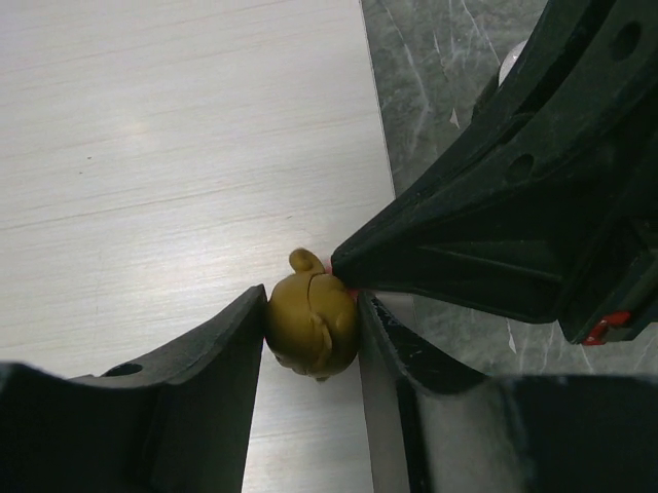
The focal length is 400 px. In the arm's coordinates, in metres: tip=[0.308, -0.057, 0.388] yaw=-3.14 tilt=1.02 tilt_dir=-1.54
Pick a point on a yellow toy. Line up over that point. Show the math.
Yellow toy: pixel (312, 336)
Spot straight below the gripper: (311, 296)
Offset right in the picture ≈ 0.002 m
Offset up in the picture ≈ -0.012 m
Picture right, in the arm's axes = (cos(yaw), sin(yaw)) = (cos(-3.14), sin(-3.14)) = (-1.000, -0.002)
Picture up, in the arm's axes = (-sin(yaw), cos(yaw)) = (0.002, -1.000)
Move = offset right * picture right + offset up * picture up = 0.002 * (-1.000, -0.002) + (-0.012) * (0.002, -1.000) = (-0.002, 0.012) m
Goal = tip + move = (0.308, -0.057) + (-0.002, 0.012) = (0.306, -0.045) m
Length of the move = sqrt((-0.002)^2 + 0.012^2) = 0.012 m
Lined up before moving (within 0.02 m)? 0.012 < 0.02, so yes
